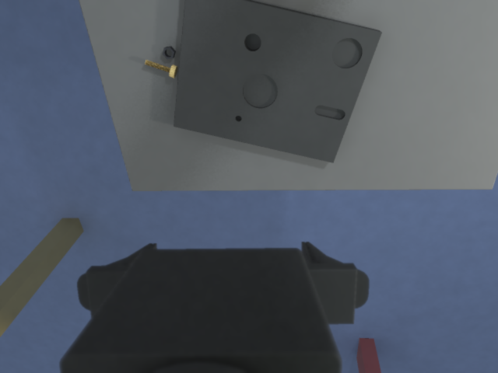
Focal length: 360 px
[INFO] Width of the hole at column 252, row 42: 1.9 cm
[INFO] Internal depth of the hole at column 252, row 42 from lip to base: 1.2 cm
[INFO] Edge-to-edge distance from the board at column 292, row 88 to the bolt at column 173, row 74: 0.4 cm
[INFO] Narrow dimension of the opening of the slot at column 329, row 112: 1.3 cm
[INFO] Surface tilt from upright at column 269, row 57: 90 degrees
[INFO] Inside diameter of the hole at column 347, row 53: 3.2 cm
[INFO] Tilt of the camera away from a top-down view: 32 degrees
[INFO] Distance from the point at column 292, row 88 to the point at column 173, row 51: 14.5 cm
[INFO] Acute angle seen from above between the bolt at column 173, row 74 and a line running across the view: 17 degrees
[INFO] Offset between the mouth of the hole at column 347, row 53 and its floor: 0.4 cm
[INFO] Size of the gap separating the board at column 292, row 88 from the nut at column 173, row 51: 0.9 cm
